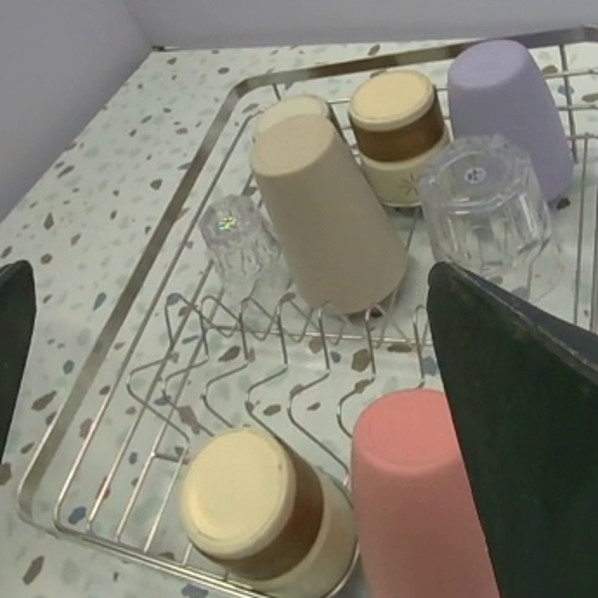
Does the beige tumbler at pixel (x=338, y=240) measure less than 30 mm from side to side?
No
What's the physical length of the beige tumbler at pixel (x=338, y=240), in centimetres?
About 14.4 cm
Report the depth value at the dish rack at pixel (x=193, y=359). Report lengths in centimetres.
About 56.3 cm
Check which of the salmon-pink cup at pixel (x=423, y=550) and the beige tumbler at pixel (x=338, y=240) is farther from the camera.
The beige tumbler
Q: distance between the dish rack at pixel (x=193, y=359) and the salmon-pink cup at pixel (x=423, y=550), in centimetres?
About 30.8 cm
